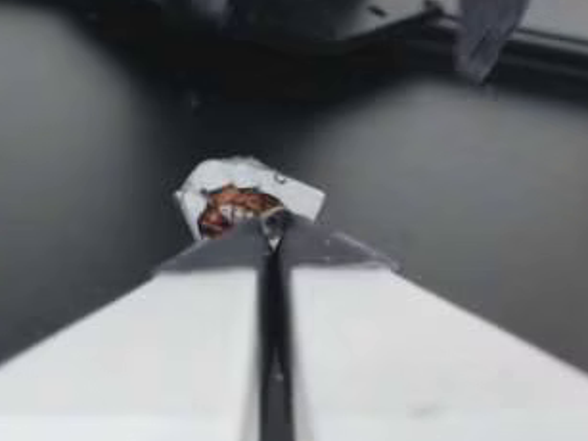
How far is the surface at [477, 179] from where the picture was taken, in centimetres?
Roughly 55.8 cm
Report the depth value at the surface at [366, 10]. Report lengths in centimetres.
Roughly 60.9 cm
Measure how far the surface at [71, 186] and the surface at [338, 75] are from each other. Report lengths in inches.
Roughly 6.3 in
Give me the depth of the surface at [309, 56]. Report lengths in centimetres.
Roughly 61.2 cm
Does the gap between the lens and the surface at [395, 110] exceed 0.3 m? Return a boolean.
True
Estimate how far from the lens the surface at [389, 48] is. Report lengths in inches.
Roughly 24.8 in
